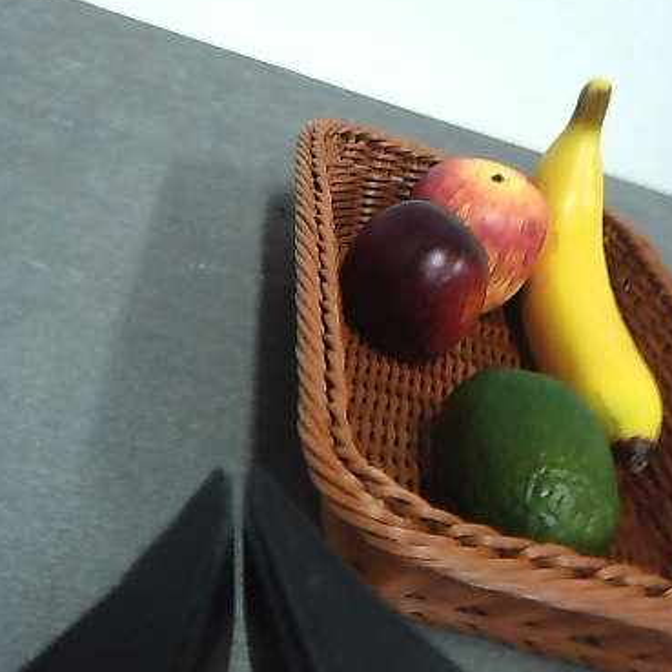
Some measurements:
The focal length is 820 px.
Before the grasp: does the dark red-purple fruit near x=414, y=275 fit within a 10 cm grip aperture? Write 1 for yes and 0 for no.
1
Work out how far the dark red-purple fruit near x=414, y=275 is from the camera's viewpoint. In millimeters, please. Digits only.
340
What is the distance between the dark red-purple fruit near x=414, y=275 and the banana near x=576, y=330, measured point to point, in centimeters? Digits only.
8.6
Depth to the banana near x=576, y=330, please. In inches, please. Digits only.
14.5
